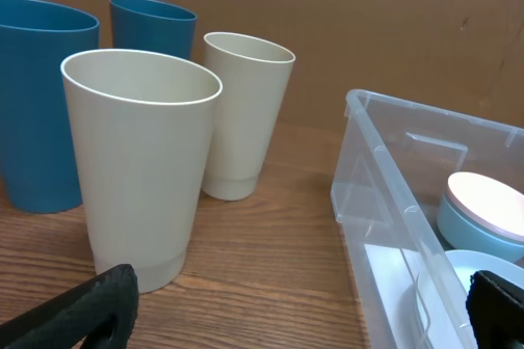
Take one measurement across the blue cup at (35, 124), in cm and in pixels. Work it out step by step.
Physical span ≈ 17.9 cm
Endpoints: (35, 0), (35, 211)
Apparent span = 211 - 0 = 211 px
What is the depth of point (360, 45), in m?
0.560
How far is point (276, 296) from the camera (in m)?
0.291
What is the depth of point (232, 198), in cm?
38.4
